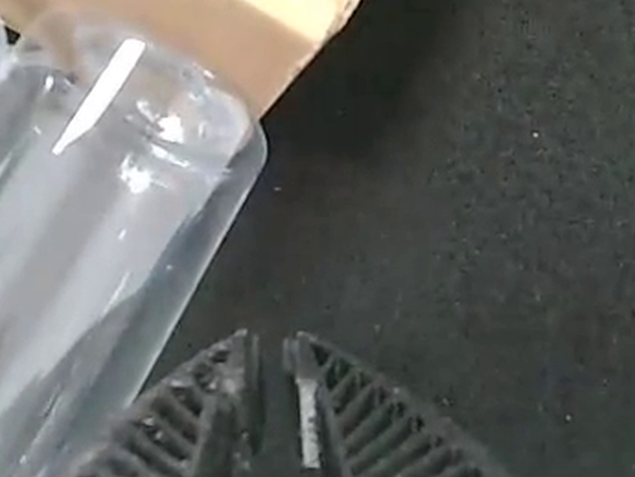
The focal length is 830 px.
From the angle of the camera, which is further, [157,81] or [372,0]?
[372,0]

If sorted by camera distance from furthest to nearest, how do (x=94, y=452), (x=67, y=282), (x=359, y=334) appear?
(x=359, y=334), (x=67, y=282), (x=94, y=452)

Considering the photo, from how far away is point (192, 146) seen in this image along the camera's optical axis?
0.134 metres

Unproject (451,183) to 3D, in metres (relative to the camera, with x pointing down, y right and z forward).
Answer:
(-0.012, 0.028, 0.174)

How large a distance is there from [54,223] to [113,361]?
0.024 m

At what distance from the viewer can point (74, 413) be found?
0.430 ft

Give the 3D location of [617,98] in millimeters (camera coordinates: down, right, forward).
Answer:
(-32, 69, 191)

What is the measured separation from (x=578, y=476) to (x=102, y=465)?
109 millimetres

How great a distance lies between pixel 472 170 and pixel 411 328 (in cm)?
3.7

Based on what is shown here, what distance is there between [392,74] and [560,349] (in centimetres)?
6.7

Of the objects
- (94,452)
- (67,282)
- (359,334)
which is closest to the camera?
(94,452)

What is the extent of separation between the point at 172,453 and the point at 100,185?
4.8 centimetres

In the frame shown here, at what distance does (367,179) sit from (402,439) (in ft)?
0.238

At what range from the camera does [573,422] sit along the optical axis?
0.173 metres

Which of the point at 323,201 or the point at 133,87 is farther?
the point at 323,201

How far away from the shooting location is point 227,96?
13.4cm

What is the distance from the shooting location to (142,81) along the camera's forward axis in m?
0.132

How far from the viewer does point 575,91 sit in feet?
0.616

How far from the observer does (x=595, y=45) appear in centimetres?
19.2

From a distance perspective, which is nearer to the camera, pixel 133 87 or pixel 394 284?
pixel 133 87

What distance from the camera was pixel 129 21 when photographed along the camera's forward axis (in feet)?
0.430

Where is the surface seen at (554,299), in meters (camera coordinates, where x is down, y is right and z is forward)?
(0.013, 0.050, 0.177)

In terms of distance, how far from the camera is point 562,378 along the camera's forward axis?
174 millimetres
